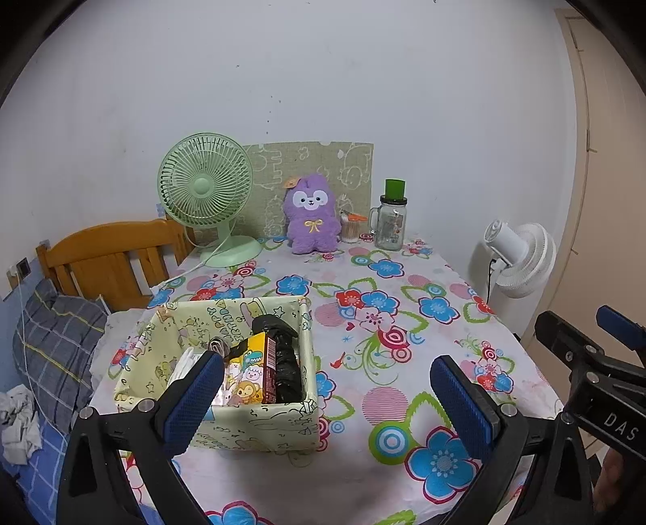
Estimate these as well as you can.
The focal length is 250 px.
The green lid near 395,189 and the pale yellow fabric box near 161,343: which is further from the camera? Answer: I'd go with the green lid.
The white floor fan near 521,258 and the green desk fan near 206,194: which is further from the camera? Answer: I'd go with the white floor fan.
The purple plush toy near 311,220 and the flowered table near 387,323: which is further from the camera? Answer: I'd go with the purple plush toy.
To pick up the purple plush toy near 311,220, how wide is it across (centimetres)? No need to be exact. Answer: I'd estimate 12 centimetres.
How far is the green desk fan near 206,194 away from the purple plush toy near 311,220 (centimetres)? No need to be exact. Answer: It comes to 27 centimetres.
